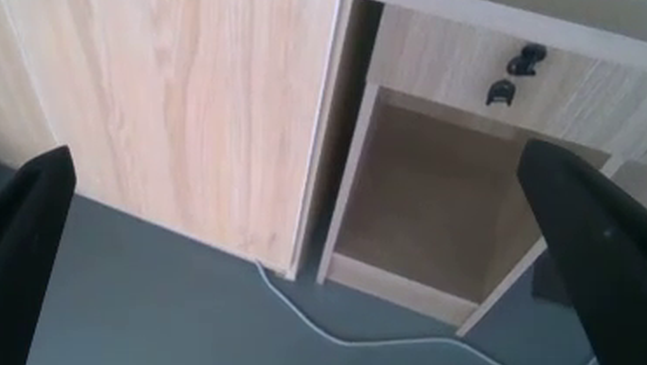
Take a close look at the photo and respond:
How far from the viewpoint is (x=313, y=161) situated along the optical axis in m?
0.777

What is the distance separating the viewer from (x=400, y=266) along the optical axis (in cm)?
99.9

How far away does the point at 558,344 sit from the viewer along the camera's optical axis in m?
1.101

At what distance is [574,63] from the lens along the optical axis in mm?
570

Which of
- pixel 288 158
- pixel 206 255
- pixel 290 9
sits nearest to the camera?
pixel 290 9

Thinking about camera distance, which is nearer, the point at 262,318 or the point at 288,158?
the point at 288,158

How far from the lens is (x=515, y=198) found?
994 mm

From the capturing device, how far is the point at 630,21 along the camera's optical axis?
53.9 centimetres

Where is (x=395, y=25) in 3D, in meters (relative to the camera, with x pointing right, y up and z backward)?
(0.067, 0.154, -0.586)

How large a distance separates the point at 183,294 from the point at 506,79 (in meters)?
0.686

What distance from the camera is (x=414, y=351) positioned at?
1050mm

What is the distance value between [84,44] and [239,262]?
520 millimetres

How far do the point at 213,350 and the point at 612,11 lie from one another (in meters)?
0.760

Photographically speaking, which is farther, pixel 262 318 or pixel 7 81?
pixel 262 318

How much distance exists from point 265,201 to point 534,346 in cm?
57.8

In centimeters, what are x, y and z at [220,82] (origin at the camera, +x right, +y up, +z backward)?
(-12.7, 12.0, -69.6)

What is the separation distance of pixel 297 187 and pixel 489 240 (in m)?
0.408

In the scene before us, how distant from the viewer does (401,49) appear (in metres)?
0.605

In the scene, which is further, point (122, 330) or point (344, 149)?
point (122, 330)

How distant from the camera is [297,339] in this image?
1.022 meters

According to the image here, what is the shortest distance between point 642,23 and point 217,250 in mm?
774

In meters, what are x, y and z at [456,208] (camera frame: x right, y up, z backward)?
(0.229, -0.048, -1.075)

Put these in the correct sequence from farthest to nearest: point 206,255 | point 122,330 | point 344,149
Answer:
point 206,255 > point 122,330 > point 344,149
